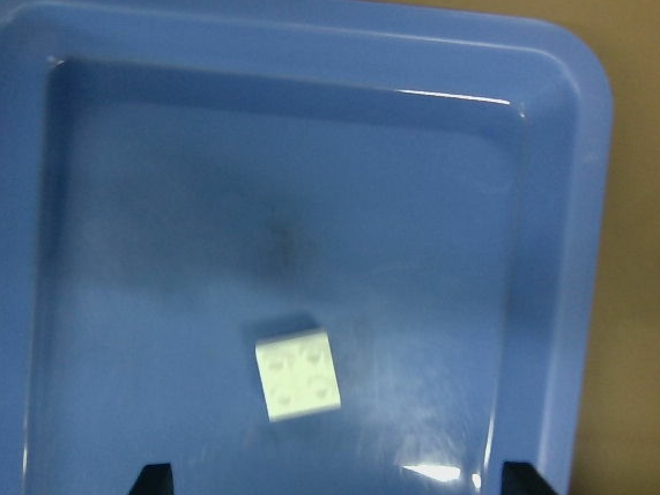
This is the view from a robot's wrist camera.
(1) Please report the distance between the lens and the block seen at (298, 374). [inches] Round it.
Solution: 9 inches.
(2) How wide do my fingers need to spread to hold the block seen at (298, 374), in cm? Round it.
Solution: 3 centimeters.
